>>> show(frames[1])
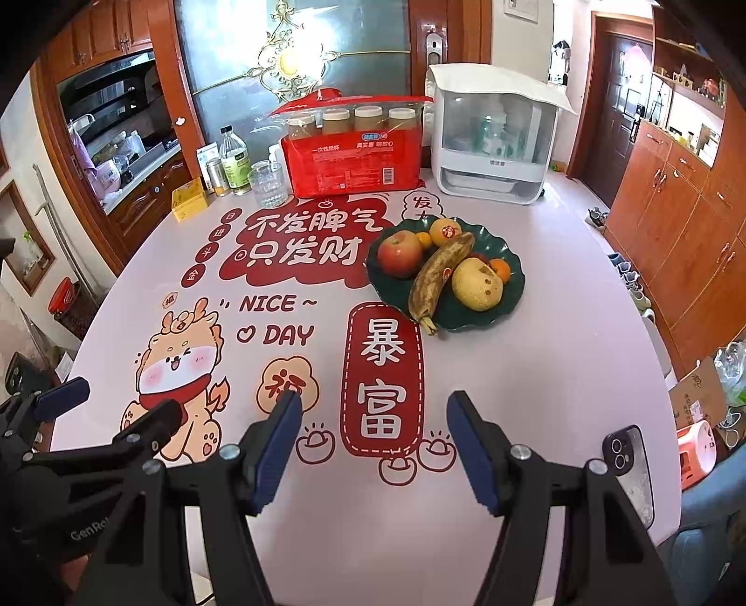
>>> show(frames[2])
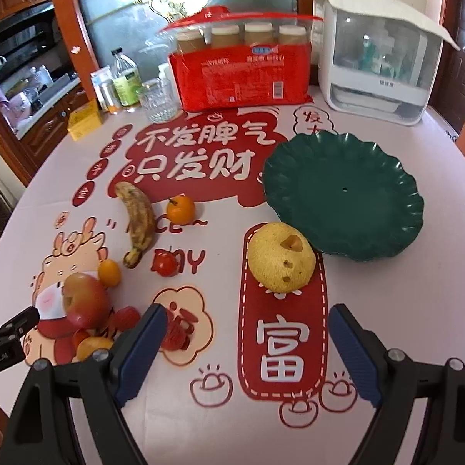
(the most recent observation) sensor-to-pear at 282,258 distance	21.1 centimetres
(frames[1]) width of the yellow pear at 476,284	7.0 centimetres
